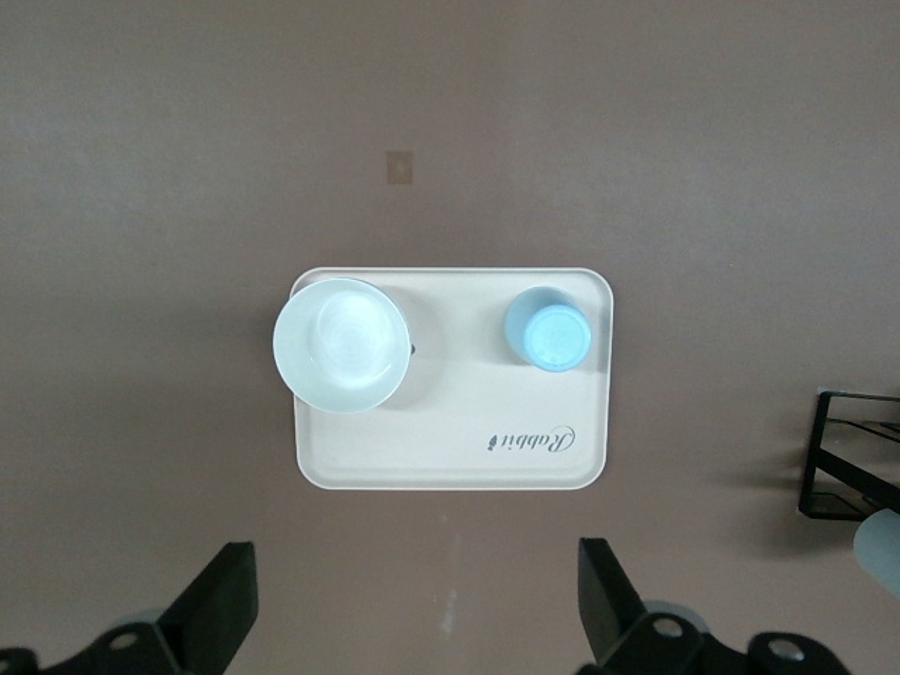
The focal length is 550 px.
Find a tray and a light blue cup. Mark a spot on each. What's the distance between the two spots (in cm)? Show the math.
Tray: pixel (476, 418), depth ~ 54.3 cm
Light blue cup: pixel (549, 331), depth ~ 43.7 cm
Offset in the image plane ~ 10.0 cm
Depth offset = 54.3 - 43.7 = 10.6 cm
Total distance = sqrt(offset in the image plane**2 + depth offset**2) = sqrt(10.0**2 + 10.6**2) = 14.6 cm
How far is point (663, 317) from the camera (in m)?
0.528
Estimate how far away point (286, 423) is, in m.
0.545
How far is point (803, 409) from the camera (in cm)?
54.3
